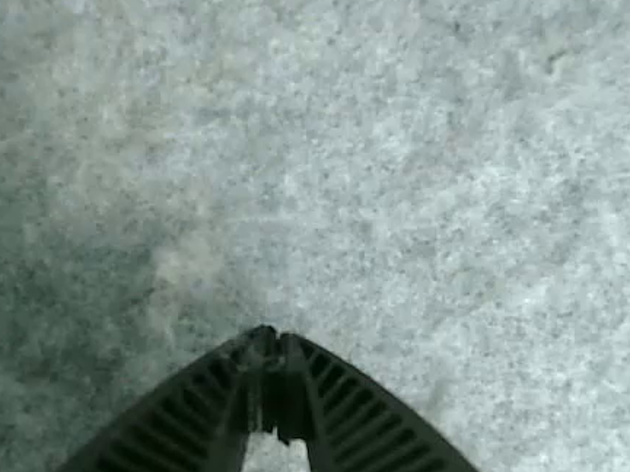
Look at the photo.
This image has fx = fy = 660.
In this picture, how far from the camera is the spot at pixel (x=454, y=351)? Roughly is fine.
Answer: 14 cm
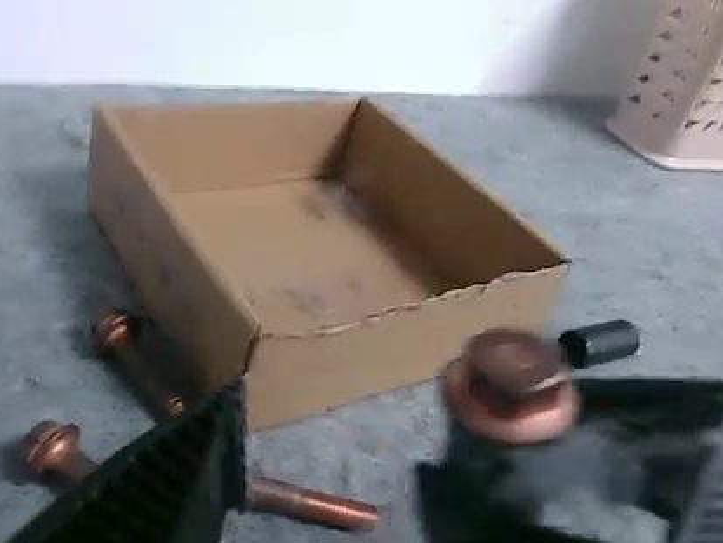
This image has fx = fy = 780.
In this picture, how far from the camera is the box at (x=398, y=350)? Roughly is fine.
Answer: 35 cm
